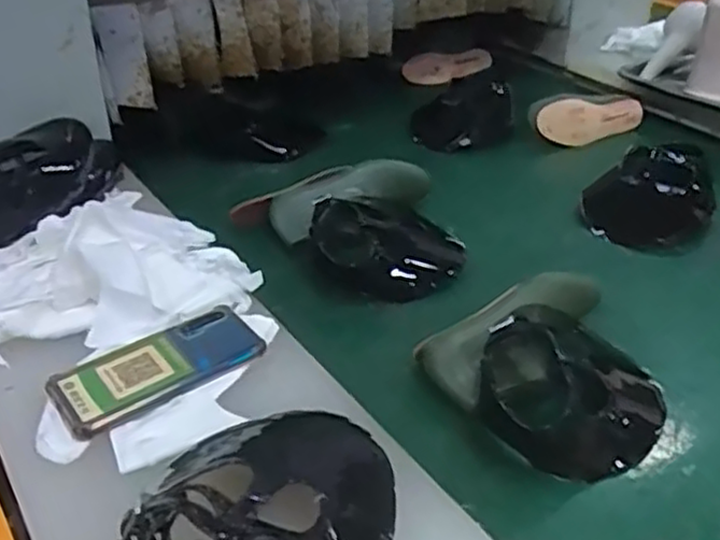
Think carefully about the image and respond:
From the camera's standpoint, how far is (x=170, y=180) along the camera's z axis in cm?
100.7

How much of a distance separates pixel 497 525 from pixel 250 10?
72.2 centimetres

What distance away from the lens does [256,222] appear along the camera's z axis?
888mm

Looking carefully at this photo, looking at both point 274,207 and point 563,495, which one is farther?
point 274,207

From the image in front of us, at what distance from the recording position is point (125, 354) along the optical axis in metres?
0.625

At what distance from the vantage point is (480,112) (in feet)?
3.867

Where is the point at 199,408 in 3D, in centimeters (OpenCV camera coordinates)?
(-12.6, 10.8, 59.1)

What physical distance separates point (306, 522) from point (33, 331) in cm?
34.7

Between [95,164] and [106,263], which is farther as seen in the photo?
[95,164]

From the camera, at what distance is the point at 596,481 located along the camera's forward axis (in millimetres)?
592

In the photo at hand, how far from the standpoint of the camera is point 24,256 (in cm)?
75.5

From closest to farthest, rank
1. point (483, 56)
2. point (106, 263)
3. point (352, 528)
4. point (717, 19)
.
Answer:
point (352, 528), point (106, 263), point (717, 19), point (483, 56)

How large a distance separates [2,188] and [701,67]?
0.997m

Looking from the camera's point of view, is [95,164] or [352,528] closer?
[352,528]

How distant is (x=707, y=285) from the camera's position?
32.25 inches

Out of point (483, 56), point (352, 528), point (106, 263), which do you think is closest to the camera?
point (352, 528)

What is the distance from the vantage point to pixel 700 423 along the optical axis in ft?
2.126

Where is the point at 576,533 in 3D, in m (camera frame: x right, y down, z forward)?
(0.162, 0.197, 0.555)

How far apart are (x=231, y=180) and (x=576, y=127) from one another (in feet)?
1.721

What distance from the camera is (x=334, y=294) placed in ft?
2.614

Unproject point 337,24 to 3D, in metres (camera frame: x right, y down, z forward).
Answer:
(-0.032, -0.353, 1.051)

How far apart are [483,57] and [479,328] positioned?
874mm

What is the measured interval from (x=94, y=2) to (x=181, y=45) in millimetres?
119
